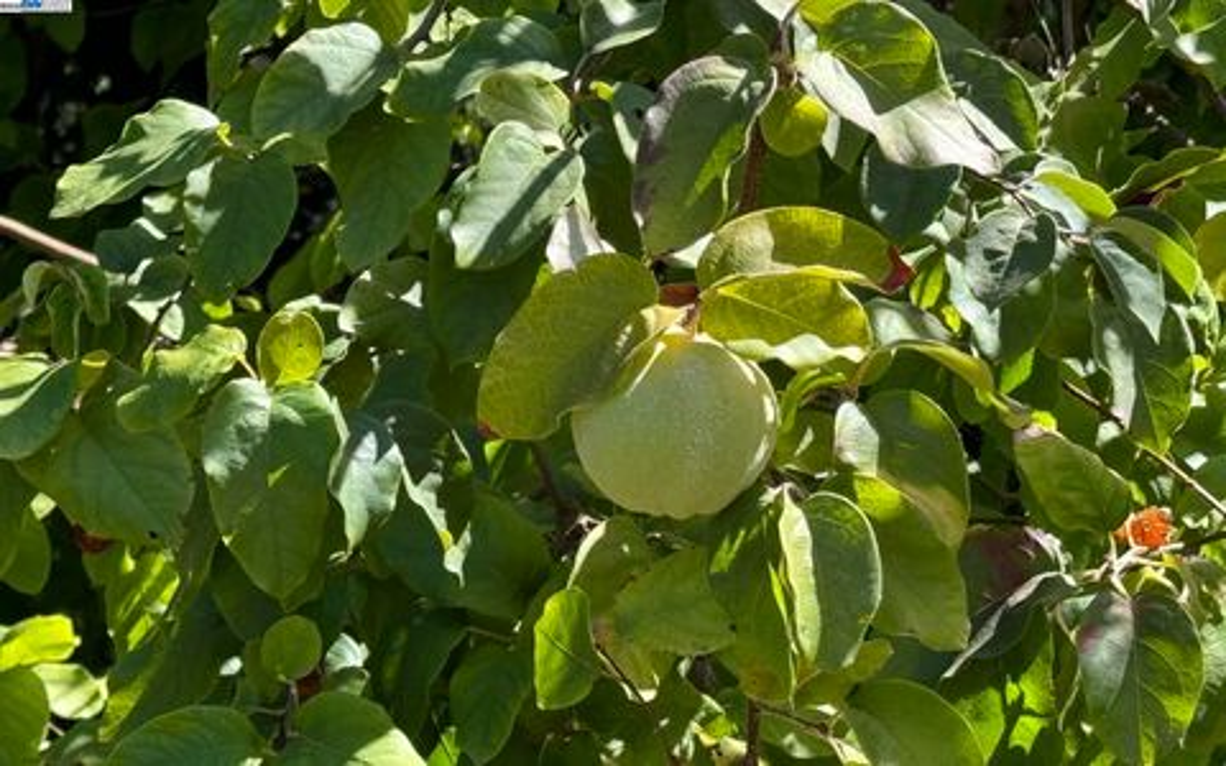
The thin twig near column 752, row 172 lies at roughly 4 feet from the camera.
